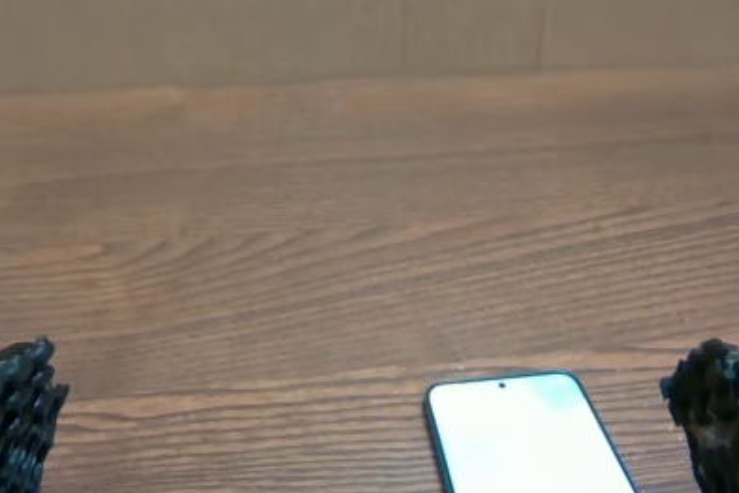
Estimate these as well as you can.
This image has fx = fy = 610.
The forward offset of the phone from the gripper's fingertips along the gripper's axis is 11.6 centimeters.
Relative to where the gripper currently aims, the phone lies 7.9 centimeters right and 15.8 centimeters down.
